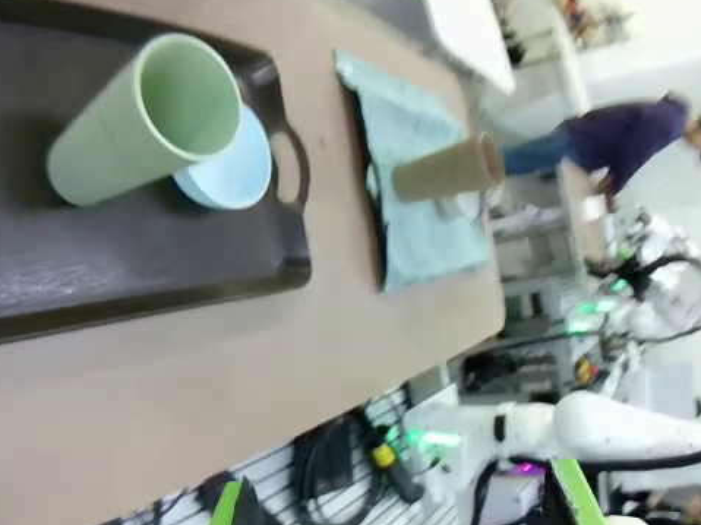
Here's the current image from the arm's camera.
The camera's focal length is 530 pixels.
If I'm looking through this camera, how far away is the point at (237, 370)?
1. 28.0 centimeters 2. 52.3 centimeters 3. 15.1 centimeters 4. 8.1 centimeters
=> 2
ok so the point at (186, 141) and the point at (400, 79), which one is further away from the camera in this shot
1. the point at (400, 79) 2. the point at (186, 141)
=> 1
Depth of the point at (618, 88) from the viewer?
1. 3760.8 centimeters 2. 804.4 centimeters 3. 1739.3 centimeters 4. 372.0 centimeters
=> 4
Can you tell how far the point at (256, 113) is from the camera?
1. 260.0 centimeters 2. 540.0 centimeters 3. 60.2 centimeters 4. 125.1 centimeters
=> 3
